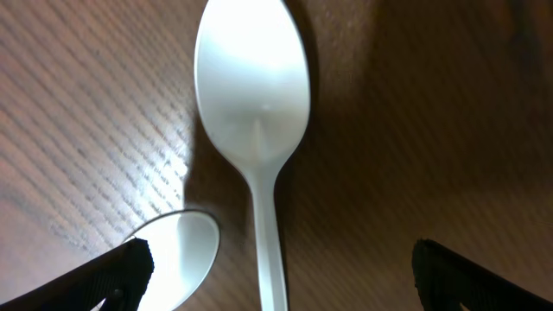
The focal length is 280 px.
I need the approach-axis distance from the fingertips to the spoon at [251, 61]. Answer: 2.7 cm
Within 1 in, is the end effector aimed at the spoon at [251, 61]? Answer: nope
